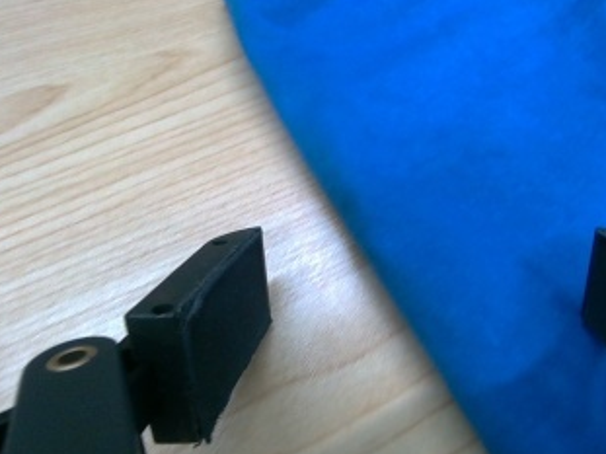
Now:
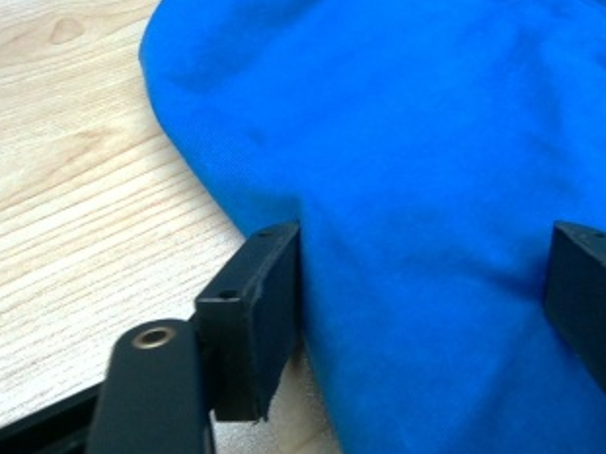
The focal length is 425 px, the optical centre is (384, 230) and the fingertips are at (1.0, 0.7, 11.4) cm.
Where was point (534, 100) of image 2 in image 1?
[594, 52]
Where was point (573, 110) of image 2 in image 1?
out of view
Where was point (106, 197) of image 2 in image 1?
[192, 113]
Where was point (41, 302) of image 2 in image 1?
[134, 207]
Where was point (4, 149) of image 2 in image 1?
[89, 62]
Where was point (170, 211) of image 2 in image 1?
[253, 130]
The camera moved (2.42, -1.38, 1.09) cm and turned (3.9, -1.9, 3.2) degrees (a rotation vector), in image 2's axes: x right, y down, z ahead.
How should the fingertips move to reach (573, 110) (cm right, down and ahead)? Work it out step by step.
Same point in image 1: out of view, so can't triangulate
Depth ≈ 11.4 cm
Right of the camera = (x - centre x) · depth / focal length = (573 - 384) · 11.4 / 425 = 5.1 cm
Down from the camera = (y - centre y) · depth / focal length = (110 - 230) · 11.4 / 425 = -3.2 cm
From the fingertips = (right, down, depth) - fingertips = (5.1, -3.2, 11.4) - (1.0, 0.7, 11.4) = (4.1, -3.9, 0.0) cm
Between the fingers? no
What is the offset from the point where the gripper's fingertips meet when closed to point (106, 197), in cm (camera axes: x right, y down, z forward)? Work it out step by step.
Same point in image 1: (192, 113)
Lens distortion: small
Corrected for the turn = (192, 113) rotated by (-3.9, 1.9, -3.2) degrees = (206, 155)
Shift in x = 206 - 106 = 100 px
Pixels from centre = 206 - 384 = -178 px
Depth = (focal length · move right - pixels from centre · move ahead) / shift = (425 · 2.42 - (-178) · 1.09) / 100 = (1028.5 - (-194.02)) / 100 = 1222.52 / 100 = 12.2 cm
Right of the camera = (x - centre x) · depth / focal length = (106 - 384) · 12.2 / 425 = -8.0 cm
Down from the camera = (y - centre y) · depth / focal length = (197 - 230) · 12.2 / 425 = -0.9 cm
From the fingertips = (right, down, depth) - fingertips = (-8.0, -0.9, 12.2) - (1.0, 0.7, 11.4) = (-9.0, -1.6, 0.8) cm
Between the fingers? no
